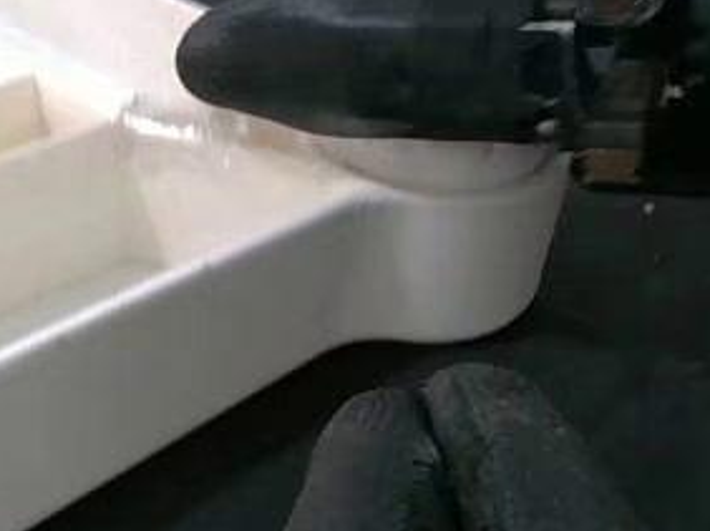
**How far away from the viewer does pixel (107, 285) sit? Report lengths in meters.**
0.225m, roughly.

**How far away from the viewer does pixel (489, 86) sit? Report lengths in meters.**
0.165m, roughly.

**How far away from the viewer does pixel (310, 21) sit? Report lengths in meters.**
0.171m, roughly.

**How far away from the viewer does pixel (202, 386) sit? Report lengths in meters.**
0.182m, roughly.

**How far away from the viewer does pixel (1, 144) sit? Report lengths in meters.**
0.217m, roughly.

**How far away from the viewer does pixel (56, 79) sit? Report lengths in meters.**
0.226m, roughly.

